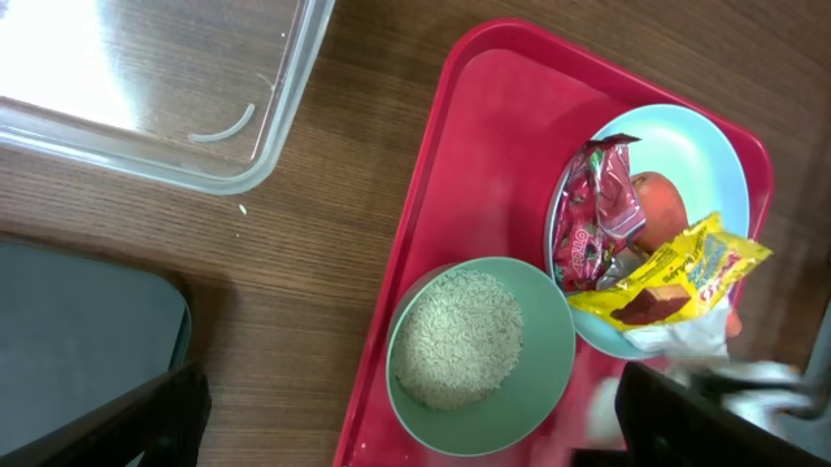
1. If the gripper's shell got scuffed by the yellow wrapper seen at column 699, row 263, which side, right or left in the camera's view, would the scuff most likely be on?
right
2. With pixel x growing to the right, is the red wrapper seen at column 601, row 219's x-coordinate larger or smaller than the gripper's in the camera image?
larger
